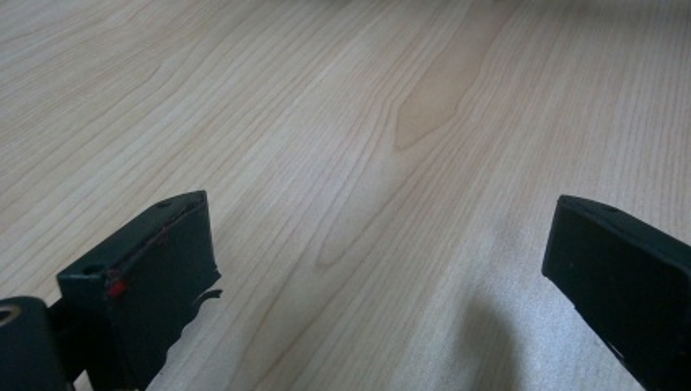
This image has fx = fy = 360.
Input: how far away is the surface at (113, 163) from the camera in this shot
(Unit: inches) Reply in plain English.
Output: In camera coordinates, the surface at (113, 163) has a depth of 5.7 in.
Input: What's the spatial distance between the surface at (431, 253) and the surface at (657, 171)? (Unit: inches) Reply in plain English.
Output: distance from the surface at (431, 253) to the surface at (657, 171) is roughly 3.9 in
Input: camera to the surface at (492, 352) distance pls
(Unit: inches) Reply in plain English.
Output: Relative to the camera, the surface at (492, 352) sits at a depth of 4.0 in.
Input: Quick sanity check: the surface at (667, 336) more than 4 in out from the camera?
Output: No
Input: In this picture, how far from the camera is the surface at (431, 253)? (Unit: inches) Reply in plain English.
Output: From where the picture was taken, the surface at (431, 253) is about 4.7 in away.
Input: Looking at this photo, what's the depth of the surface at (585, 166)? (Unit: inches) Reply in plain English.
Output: In camera coordinates, the surface at (585, 166) has a depth of 5.5 in.
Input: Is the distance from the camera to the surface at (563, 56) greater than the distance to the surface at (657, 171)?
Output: Yes
